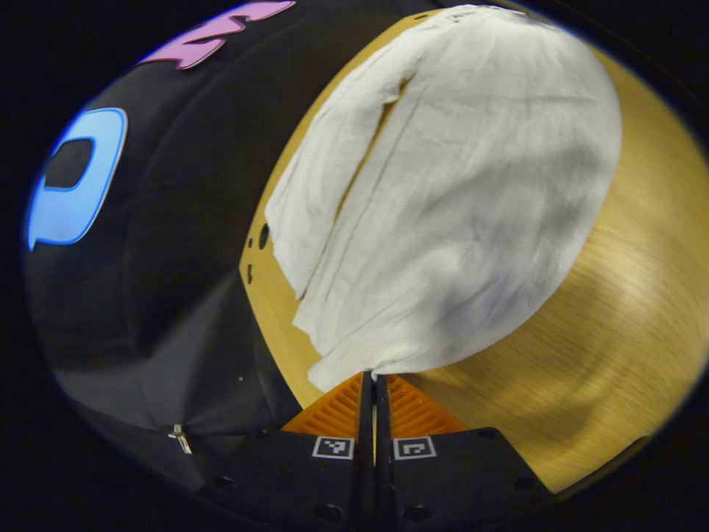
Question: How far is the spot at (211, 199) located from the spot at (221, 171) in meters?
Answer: 0.070 m.

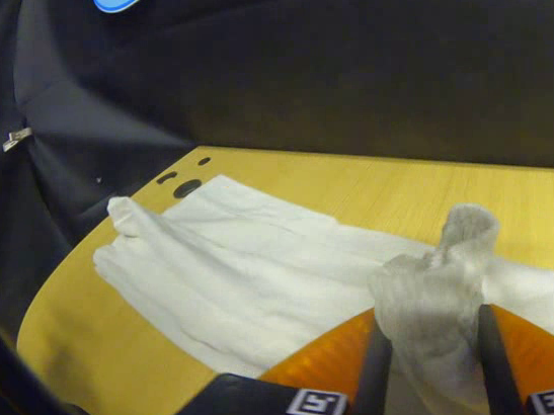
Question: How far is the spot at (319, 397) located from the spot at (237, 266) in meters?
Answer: 0.281 m.

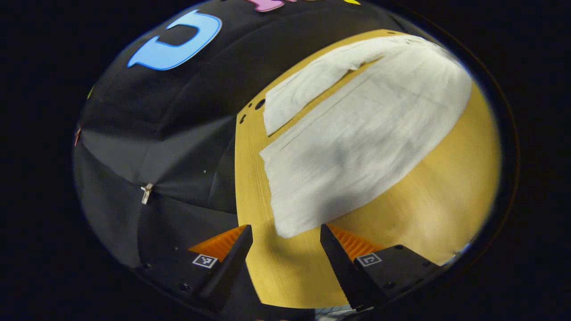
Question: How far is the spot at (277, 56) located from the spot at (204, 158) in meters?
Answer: 0.578 m.

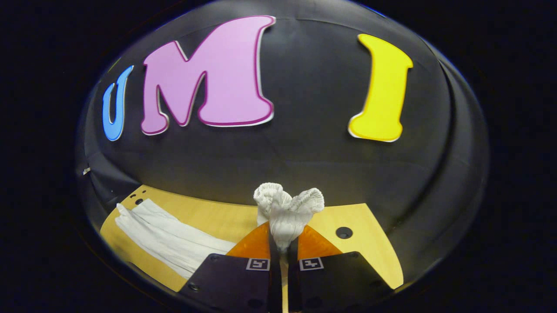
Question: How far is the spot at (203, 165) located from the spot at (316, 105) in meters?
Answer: 0.340 m.

